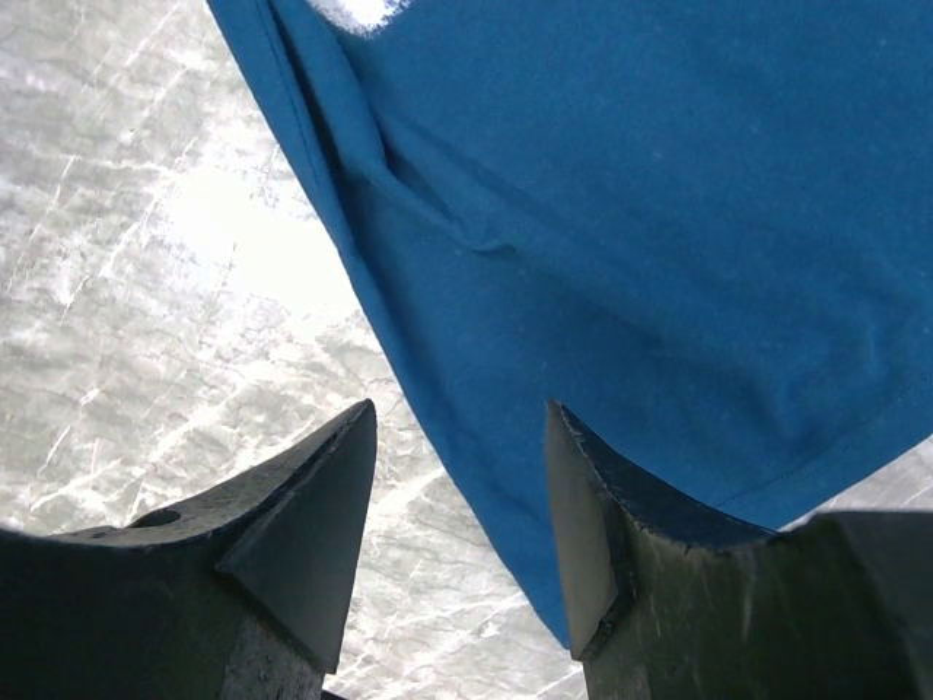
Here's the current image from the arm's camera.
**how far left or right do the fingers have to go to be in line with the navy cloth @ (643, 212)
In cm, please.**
6.6 cm right

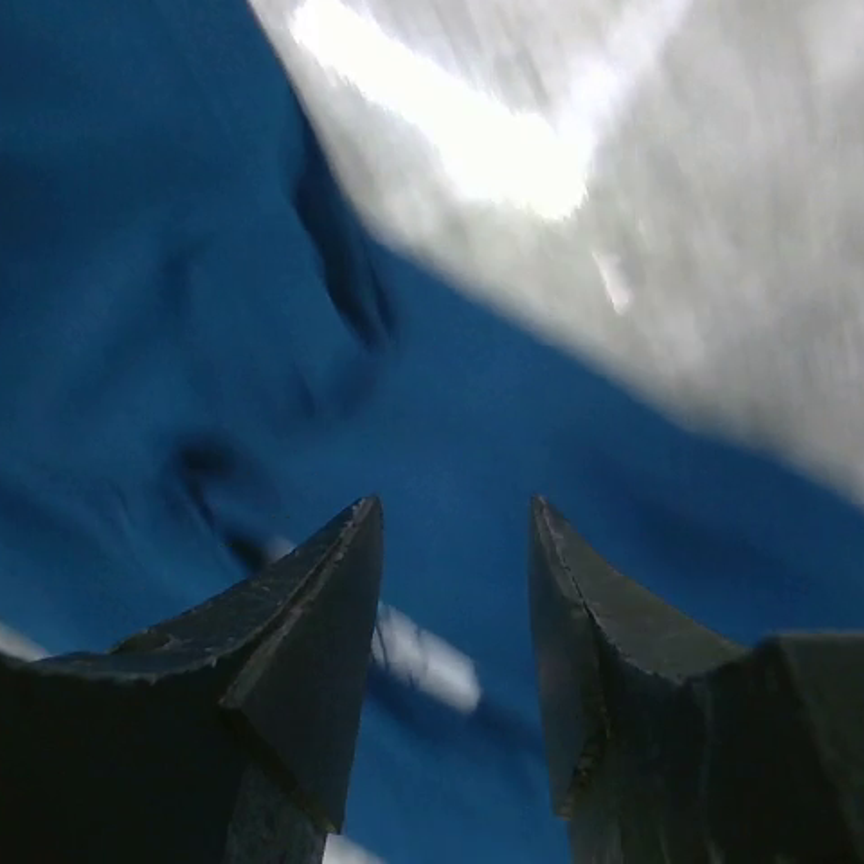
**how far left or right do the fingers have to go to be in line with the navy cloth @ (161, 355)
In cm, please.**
9.0 cm left

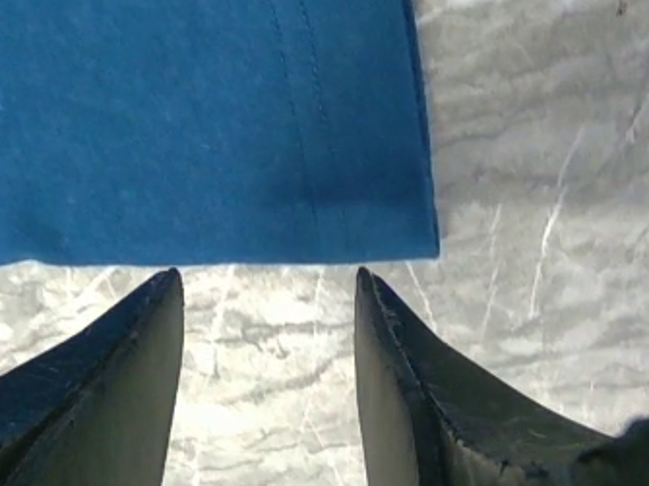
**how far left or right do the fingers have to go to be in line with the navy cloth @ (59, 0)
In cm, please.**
4.4 cm left

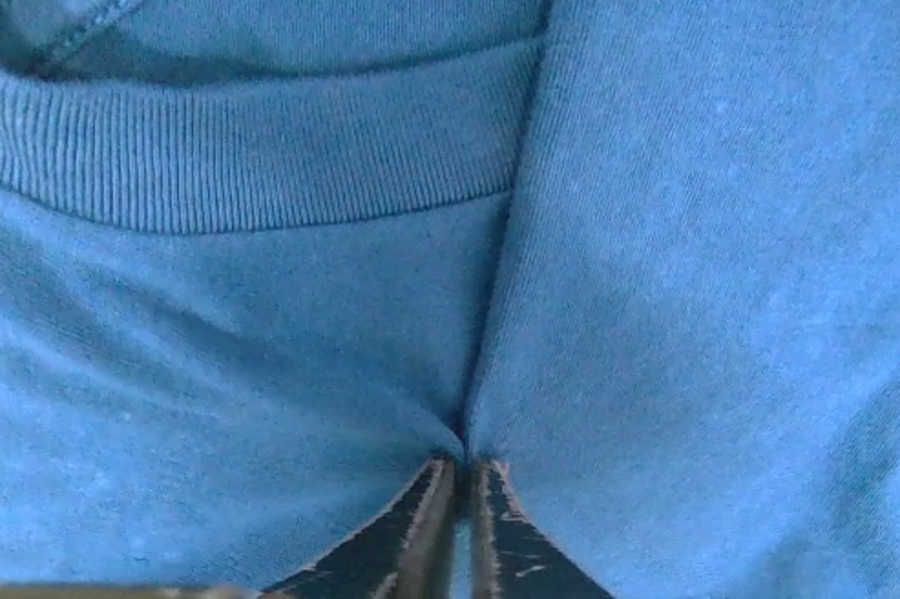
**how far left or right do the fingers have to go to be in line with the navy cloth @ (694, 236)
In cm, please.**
4.2 cm right

